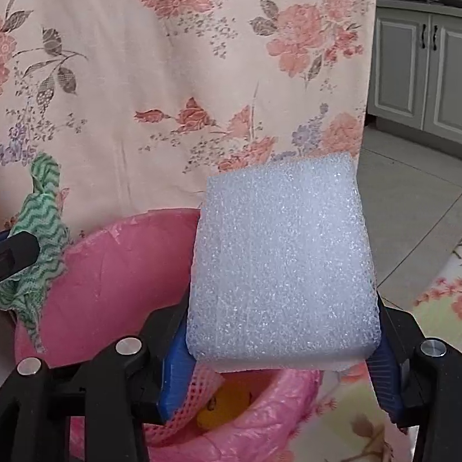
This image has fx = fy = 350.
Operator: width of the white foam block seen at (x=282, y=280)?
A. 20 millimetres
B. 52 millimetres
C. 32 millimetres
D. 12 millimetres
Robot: B
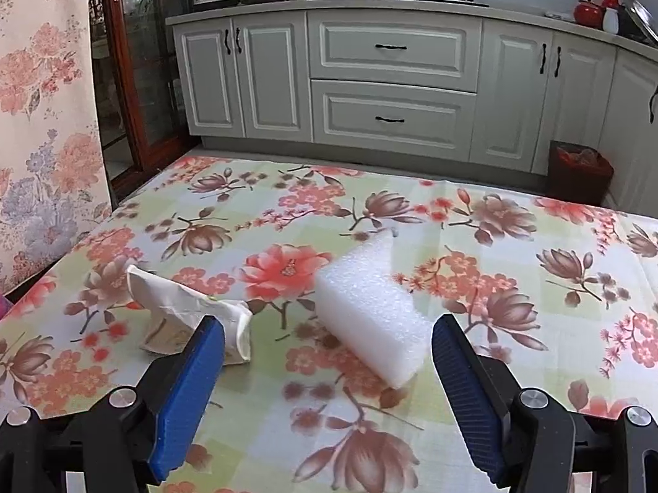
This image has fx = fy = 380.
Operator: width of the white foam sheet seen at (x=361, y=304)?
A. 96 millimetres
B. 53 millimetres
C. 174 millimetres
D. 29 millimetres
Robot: B
